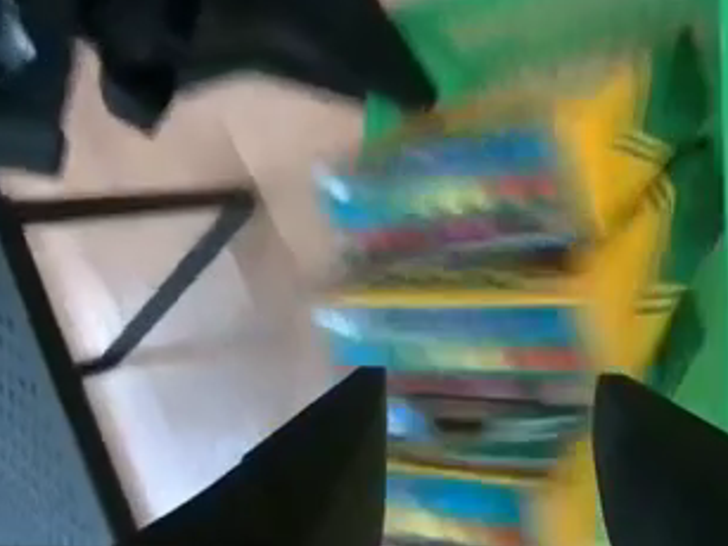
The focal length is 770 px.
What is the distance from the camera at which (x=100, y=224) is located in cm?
60.6

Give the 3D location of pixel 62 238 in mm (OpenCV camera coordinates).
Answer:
(-249, -28, 653)

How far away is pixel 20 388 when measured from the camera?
0.409 m

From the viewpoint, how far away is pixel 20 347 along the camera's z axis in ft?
1.329

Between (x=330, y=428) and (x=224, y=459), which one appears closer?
(x=330, y=428)

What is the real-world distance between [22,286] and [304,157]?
162 mm

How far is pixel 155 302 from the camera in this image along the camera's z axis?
565 mm

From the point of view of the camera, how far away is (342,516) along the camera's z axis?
74 mm

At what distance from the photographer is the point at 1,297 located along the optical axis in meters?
0.415

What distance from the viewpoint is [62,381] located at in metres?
0.389

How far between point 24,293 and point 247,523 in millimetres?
376

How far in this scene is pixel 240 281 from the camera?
0.493 meters

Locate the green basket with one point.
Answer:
[726,145]

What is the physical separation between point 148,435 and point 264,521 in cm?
56.3

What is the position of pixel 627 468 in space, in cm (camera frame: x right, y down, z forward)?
(3.1, 2.3, 8.8)

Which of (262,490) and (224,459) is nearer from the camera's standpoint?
(262,490)
